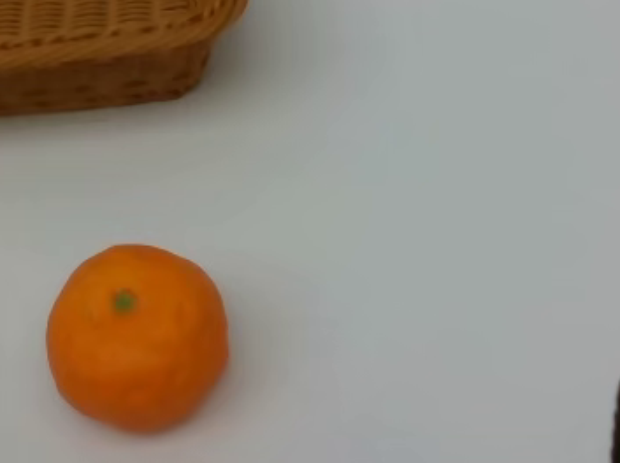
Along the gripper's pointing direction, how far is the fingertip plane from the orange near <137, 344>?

The orange near <137, 344>: 24.0 centimetres.

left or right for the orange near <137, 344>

Left, judging by the image.

